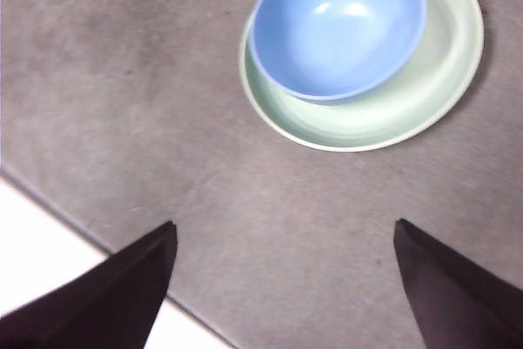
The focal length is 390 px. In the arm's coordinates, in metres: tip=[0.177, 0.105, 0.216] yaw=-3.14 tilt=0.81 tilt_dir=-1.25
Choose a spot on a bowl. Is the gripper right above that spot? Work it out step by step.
Bowl: at (337, 23)
Where the gripper would land: (366, 274)
Error right in the image ≈ -0.012 m
Error up in the image ≈ 0.227 m
Image right, in the arm's axes = (cos(yaw), sin(yaw)) = (cos(-3.14), sin(-3.14)) = (-1.000, -0.002)
Image up, in the arm's axes = (-sin(yaw), cos(yaw)) = (0.002, -1.000)
Move = error right × image right + error up × image up = -0.012 × (-1.000, -0.002) + 0.227 × (0.002, -1.000) = (0.012, -0.227) m
New position = tip + move = (0.177, 0.105) + (0.012, -0.227) = (0.189, -0.122) m
Length of the move = √(0.012² + (-0.227)²) = 0.227 m
Lined up (within 0.02 m)? 0.227 ≥ 0.02, so no
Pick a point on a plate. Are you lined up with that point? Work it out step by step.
Plate: at (436, 80)
Where the gripper would land: (366, 274)
Error right in the image ≈ 0.068 m
Error up in the image ≈ 0.151 m
Image right, in the arm's axes = (cos(yaw), sin(yaw)) = (cos(-3.14), sin(-3.14)) = (-1.000, -0.002)
Image up, in the arm's axes = (-sin(yaw), cos(yaw)) = (0.002, -1.000)
Move = error right × image right + error up × image up = 0.068 × (-1.000, -0.002) + 0.151 × (0.002, -1.000) = (-0.068, -0.151) m
New position = tip + move = (0.177, 0.105) + (-0.068, -0.151) = (0.109, -0.046) m
Length of the move = √((-0.068)² + (-0.151)²) = 0.166 m
Lined up (within 0.02 m)? 0.166 ≥ 0.02, so no
